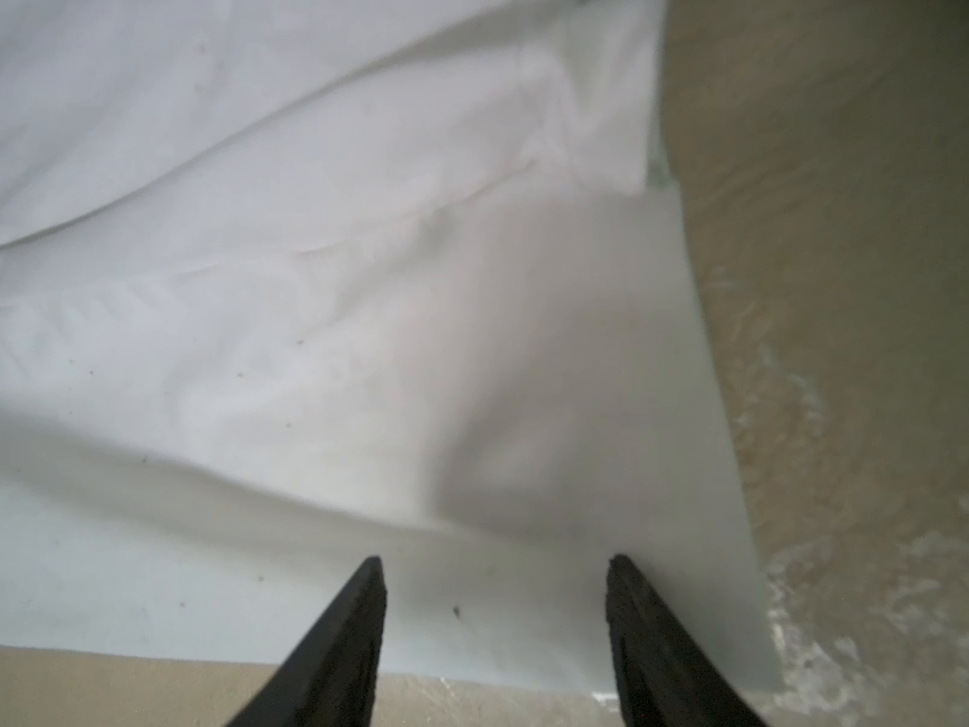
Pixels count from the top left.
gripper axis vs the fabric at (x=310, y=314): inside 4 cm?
Nope.
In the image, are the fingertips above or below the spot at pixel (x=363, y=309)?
Below.
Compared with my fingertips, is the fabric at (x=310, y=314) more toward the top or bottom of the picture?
Top.
